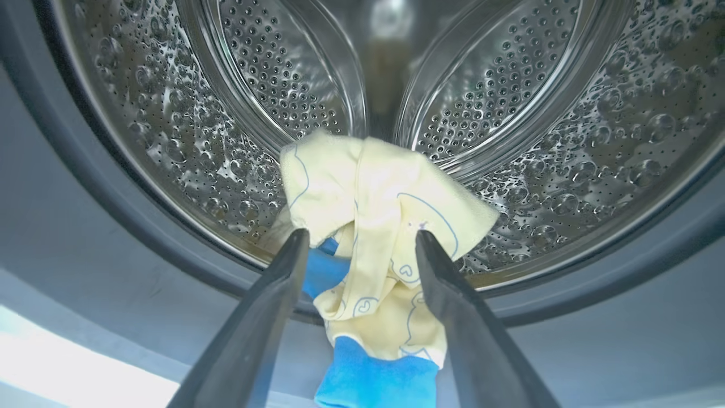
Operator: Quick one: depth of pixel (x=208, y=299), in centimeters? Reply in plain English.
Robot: The depth of pixel (x=208, y=299) is 18.8 cm.
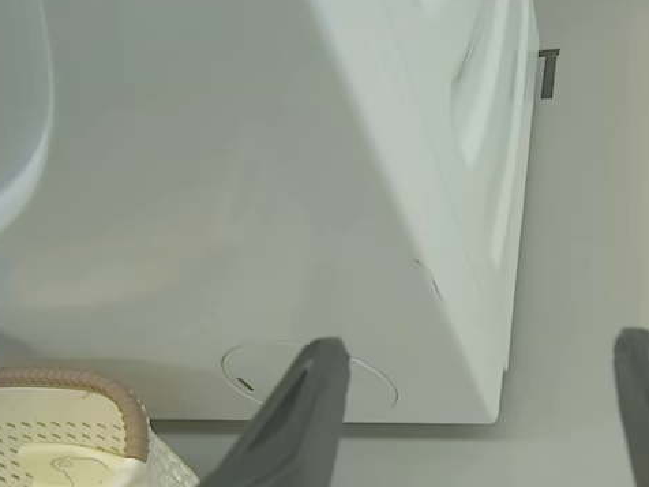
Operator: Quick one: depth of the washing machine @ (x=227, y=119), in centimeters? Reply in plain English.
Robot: The depth of the washing machine @ (x=227, y=119) is 25.1 cm.
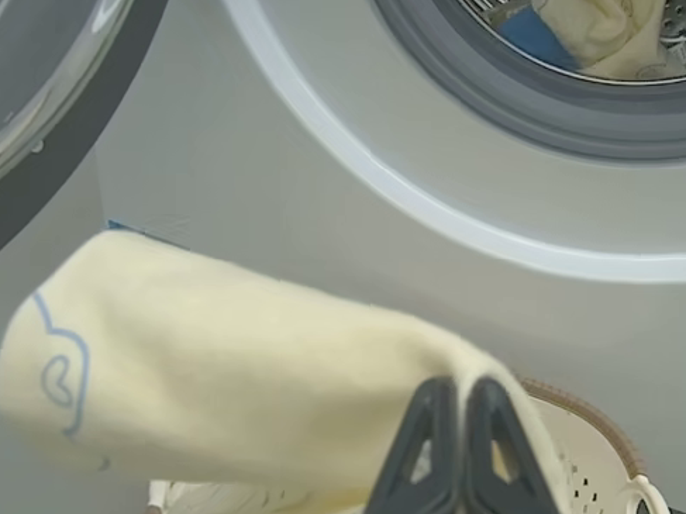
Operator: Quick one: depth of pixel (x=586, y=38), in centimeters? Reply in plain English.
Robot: The depth of pixel (x=586, y=38) is 44.6 cm.
